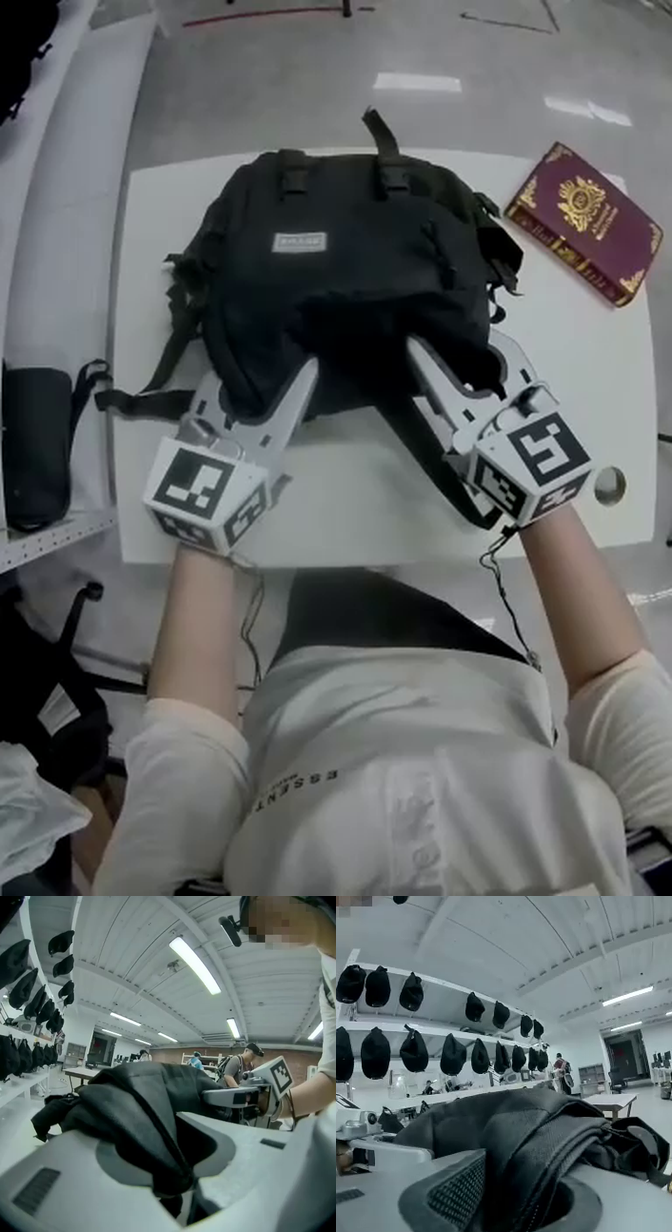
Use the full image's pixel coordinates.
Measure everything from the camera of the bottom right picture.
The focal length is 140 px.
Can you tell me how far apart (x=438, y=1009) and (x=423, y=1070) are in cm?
80.4

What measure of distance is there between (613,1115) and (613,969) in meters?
2.788

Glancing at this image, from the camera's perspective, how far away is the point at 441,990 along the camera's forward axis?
3.434 feet

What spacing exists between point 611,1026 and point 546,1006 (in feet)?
8.810

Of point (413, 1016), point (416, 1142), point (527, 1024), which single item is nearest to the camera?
point (416, 1142)

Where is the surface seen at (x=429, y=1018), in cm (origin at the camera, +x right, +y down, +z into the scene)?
(-77.9, -49.5, 140.5)

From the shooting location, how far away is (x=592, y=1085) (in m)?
4.140

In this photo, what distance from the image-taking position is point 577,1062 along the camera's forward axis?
4526 millimetres

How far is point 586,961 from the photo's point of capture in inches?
72.94

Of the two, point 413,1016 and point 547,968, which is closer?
point 413,1016

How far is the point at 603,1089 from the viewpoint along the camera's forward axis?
390.5cm

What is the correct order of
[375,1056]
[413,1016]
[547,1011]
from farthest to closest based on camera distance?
1. [547,1011]
2. [413,1016]
3. [375,1056]

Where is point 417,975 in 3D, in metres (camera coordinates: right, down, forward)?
(-0.588, -0.622, 0.833)

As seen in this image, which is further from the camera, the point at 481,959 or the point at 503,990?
the point at 503,990

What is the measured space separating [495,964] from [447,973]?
0.769 metres

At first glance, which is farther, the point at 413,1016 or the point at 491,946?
the point at 491,946

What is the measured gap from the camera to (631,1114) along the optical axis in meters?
2.284

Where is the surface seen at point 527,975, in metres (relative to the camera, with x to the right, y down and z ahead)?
(0.423, -1.605, 2.401)

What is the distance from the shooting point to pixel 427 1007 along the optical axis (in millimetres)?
1202

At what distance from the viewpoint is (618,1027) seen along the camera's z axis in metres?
4.111

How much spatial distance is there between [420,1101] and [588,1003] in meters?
4.348

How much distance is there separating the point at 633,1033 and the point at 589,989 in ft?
9.090

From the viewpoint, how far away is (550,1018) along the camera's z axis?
4.138 m
